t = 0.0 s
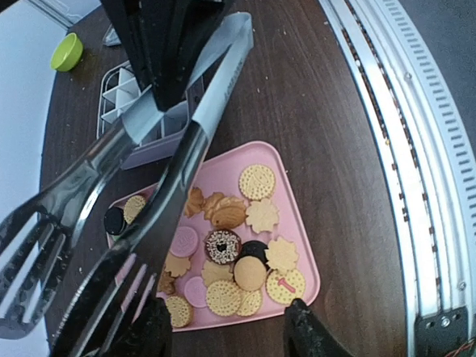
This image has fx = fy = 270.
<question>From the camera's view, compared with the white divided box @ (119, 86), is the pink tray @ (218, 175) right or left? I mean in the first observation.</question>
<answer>right</answer>
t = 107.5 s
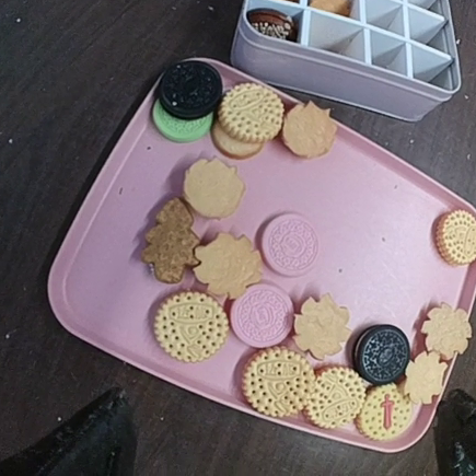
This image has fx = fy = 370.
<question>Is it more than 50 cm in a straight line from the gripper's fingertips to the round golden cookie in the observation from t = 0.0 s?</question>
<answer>no</answer>
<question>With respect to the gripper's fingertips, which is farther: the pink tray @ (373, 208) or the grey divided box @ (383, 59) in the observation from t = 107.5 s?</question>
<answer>the grey divided box</answer>
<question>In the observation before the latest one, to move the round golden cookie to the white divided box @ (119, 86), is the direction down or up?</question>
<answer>up</answer>
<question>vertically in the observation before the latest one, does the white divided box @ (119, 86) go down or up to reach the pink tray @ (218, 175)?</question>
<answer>down</answer>
